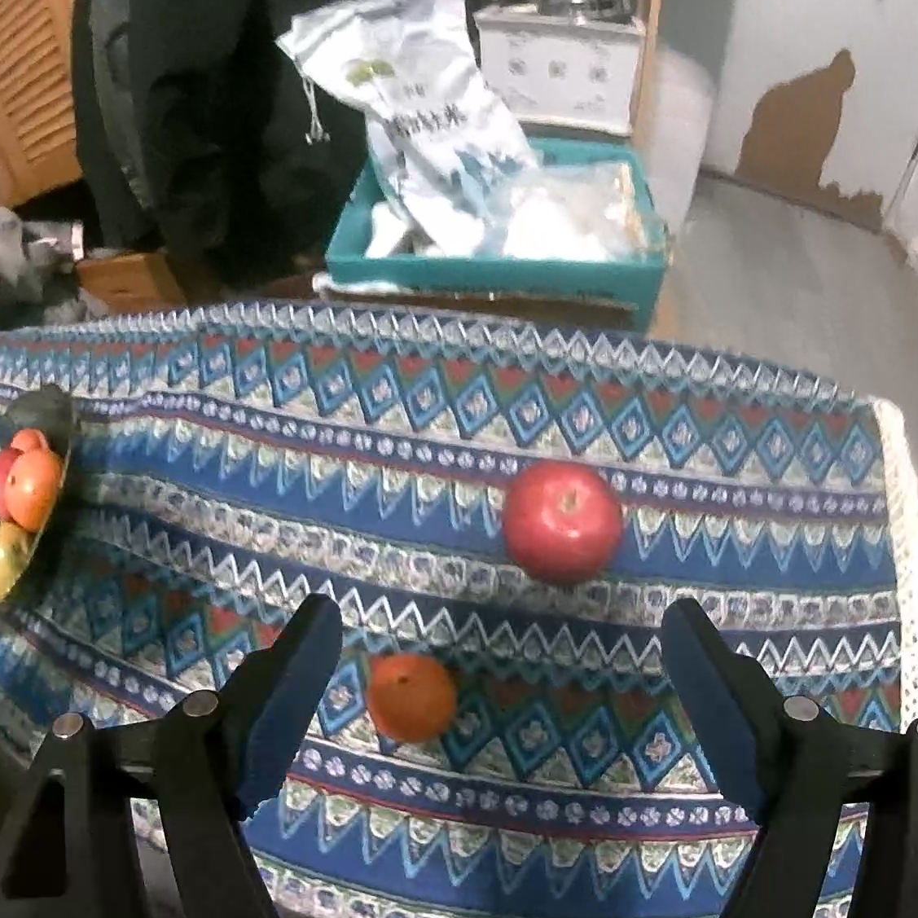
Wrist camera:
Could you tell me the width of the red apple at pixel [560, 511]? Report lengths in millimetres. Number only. 64
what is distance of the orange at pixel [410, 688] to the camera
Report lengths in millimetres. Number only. 222
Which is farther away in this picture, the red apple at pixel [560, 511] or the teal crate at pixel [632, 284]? teal crate
